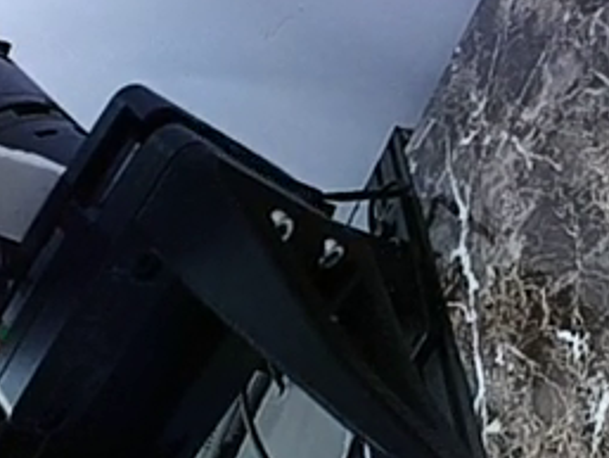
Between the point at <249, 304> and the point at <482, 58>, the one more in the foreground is the point at <249, 304>.
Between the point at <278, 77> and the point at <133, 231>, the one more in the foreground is the point at <133, 231>.
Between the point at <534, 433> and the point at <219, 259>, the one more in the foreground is the point at <219, 259>.
